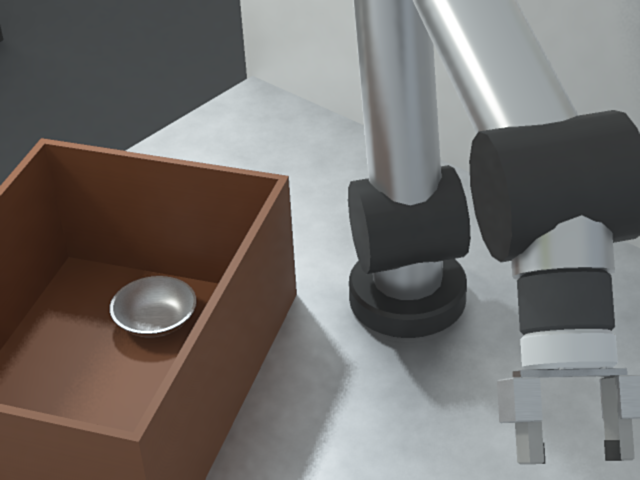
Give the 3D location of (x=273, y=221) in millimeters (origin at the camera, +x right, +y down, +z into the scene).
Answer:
(-49, -20, 1336)

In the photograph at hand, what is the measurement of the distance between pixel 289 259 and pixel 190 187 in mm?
137

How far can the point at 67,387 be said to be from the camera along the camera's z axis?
135.9 centimetres

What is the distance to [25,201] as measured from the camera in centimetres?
141.1

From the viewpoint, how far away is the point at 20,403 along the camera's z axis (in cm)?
134.3

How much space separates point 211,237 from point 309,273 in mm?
132

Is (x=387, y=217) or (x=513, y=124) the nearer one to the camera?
(x=513, y=124)

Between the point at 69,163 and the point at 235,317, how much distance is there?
0.315 metres

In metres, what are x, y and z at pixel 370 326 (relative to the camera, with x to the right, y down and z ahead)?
(0.057, 0.097, 1.409)

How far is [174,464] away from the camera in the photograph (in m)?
1.161

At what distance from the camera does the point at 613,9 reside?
1364 mm

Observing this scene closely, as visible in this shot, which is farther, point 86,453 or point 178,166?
point 178,166

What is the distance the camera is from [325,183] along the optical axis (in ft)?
5.378

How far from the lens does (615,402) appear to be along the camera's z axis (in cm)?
95.2

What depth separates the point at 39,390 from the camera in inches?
53.44

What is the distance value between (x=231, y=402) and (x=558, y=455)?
335 millimetres

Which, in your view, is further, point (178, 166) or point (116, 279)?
point (116, 279)
